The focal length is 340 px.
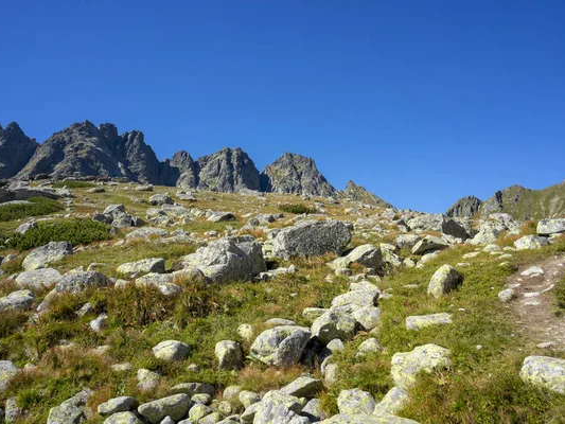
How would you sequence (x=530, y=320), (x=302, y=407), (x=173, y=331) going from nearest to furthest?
(x=302, y=407) → (x=530, y=320) → (x=173, y=331)

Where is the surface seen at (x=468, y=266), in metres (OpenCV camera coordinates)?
(7.83, 2.32, 14.74)

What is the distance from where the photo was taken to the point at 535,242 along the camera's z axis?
16550 millimetres

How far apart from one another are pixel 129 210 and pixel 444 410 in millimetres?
43362

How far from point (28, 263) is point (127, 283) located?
410 inches

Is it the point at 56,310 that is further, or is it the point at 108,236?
the point at 108,236

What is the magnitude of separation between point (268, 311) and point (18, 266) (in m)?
16.0

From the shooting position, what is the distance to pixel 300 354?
9.86 meters

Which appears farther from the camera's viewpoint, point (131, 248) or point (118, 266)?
point (131, 248)

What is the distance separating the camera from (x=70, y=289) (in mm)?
13251

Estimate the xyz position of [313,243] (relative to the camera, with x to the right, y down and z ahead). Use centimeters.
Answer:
(177, 183, 1990)

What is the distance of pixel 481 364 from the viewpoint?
24.6ft

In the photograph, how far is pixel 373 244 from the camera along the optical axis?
22.2m

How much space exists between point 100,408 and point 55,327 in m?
4.90

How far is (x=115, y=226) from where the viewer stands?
98.4ft

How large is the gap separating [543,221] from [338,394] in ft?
56.0

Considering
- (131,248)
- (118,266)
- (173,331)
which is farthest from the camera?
(131,248)

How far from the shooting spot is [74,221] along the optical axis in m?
30.0

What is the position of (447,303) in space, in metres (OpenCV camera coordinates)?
(5.43, 3.02, 11.44)

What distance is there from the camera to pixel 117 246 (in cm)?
2302

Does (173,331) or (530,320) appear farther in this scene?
(173,331)

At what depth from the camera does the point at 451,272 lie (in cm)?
1292

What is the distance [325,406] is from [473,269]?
31.7ft
